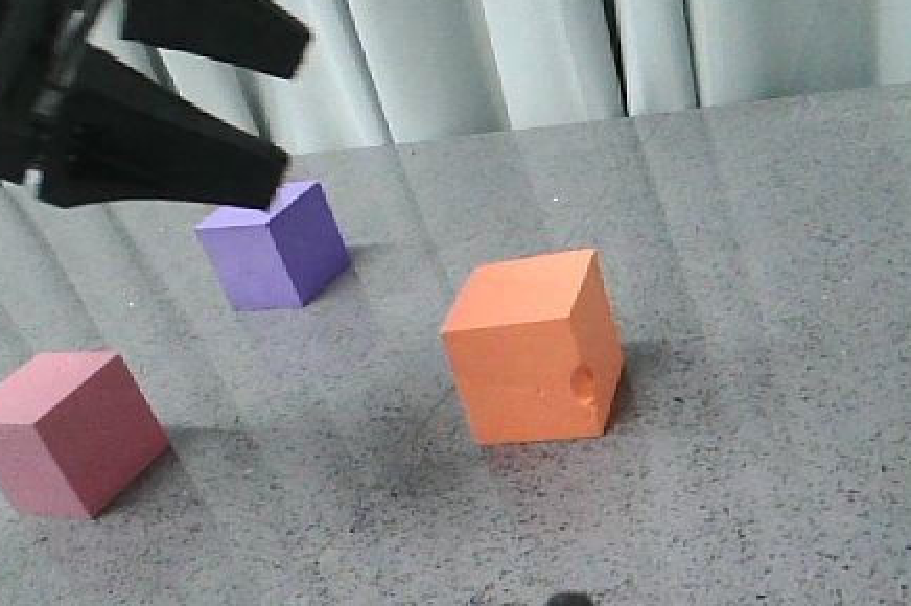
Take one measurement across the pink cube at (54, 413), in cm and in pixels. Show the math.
True size ~ 7.9 cm
Edge pixels: (22, 368), (113, 496)
Size in pixels = sqrt((113 - 22)**2 + (496 - 368)**2) = 157 px
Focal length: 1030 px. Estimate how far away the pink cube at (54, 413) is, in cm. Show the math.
Depth = focal length * true size / size in pixels = 1030 * 7.9 / 157 = 51.8 cm
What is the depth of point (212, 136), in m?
0.347
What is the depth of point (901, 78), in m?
0.695
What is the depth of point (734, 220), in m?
0.583
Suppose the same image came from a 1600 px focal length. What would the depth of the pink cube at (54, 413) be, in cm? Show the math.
Depth = focal length * true size / size in pixels = 1600 * 7.9 / 157 = 80.5 cm
